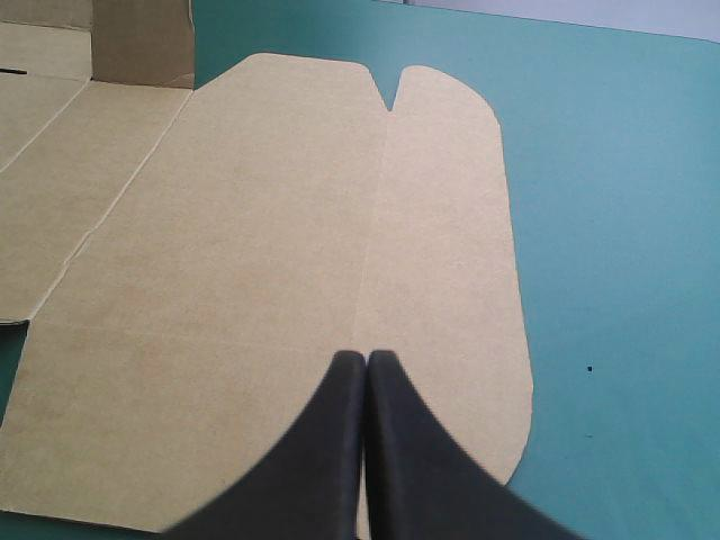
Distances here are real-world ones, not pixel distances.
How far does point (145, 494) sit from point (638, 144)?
0.467 metres

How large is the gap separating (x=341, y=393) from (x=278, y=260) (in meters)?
0.270

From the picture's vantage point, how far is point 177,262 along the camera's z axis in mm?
355

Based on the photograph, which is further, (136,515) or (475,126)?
(475,126)

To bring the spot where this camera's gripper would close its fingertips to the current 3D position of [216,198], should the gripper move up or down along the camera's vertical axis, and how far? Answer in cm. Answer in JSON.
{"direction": "up", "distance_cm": 6.5}

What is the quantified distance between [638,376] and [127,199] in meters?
0.348

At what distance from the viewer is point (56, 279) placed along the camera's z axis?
33.7 centimetres

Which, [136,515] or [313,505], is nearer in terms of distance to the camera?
[313,505]

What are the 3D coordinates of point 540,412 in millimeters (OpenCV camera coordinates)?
(97, 90, 298)

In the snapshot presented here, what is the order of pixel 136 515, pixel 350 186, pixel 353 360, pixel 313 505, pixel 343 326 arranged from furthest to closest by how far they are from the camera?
pixel 350 186
pixel 343 326
pixel 136 515
pixel 353 360
pixel 313 505

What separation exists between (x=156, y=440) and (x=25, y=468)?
0.057m

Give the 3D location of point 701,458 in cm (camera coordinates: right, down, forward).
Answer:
(17.4, 10.9, 28.5)

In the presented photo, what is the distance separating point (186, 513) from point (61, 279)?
168 millimetres

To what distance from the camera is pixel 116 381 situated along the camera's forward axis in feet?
0.953

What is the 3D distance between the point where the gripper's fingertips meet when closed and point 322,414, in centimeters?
3.3

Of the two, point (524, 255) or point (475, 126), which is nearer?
point (524, 255)

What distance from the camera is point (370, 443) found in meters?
0.097

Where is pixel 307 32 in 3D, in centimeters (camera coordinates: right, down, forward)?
(-5.6, -23.3, 61.3)

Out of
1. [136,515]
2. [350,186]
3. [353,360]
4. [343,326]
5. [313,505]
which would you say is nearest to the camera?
[313,505]

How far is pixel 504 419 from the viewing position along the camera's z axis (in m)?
0.293

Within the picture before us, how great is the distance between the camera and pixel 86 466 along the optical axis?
258mm

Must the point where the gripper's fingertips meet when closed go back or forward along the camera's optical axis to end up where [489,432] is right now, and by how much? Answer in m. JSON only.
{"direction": "forward", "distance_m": 0.164}

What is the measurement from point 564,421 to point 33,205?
14.22 inches

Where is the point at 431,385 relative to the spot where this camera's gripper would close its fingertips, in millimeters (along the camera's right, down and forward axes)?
(38, 45, 182)

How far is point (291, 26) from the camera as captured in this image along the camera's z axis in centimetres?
61.9

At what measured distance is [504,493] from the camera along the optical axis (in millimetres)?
70

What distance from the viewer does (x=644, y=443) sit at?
289 millimetres
